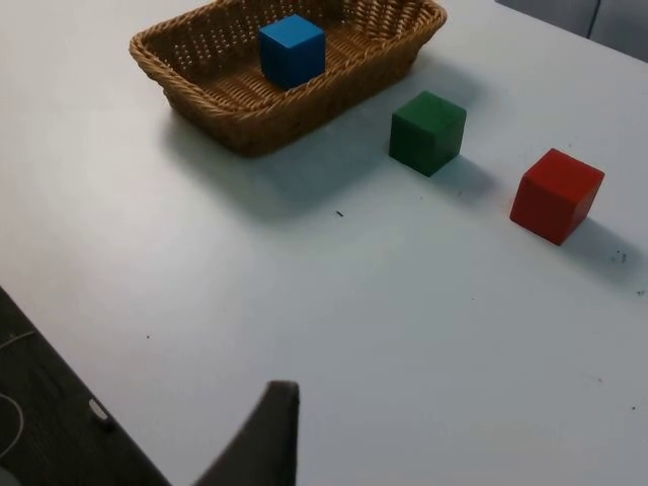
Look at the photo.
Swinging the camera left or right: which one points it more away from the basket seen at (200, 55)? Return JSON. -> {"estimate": "right"}
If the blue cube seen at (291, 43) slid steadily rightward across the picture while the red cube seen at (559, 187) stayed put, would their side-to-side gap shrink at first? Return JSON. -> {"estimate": "yes"}
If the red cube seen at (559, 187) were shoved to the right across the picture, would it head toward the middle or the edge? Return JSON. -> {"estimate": "the edge"}
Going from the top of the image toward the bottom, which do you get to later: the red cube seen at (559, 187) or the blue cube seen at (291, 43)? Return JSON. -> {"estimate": "the red cube"}
